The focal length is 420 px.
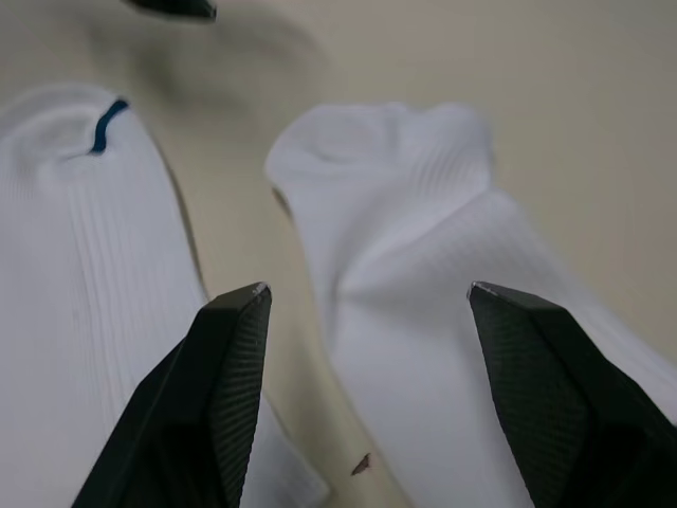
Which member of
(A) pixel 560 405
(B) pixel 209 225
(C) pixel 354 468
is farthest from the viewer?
(B) pixel 209 225

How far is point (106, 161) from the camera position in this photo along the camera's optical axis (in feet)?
0.59

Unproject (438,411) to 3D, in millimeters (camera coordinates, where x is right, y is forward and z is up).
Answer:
(32, 130, -50)

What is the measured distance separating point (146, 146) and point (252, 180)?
0.05 m

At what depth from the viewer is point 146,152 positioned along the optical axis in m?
0.18

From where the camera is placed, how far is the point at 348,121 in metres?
0.20

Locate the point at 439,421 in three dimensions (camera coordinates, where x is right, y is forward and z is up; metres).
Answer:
(0.032, 0.128, -0.053)

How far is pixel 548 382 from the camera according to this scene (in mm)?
68

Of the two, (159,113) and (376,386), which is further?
(159,113)

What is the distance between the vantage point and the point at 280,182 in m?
0.18

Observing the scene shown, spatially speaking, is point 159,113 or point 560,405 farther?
point 159,113

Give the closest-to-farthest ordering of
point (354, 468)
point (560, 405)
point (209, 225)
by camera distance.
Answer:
point (560, 405) → point (354, 468) → point (209, 225)

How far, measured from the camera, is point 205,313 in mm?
77

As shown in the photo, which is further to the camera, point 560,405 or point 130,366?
point 130,366

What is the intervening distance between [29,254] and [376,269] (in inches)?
5.12

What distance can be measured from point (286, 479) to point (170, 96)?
0.19 metres

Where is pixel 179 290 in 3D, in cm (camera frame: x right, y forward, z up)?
(-5.6, 14.6, -1.4)

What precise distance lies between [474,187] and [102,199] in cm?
15.5

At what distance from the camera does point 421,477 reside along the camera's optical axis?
12.1 centimetres

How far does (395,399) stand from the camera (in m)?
0.13

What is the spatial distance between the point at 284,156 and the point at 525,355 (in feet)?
0.46

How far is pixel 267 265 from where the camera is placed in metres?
0.16
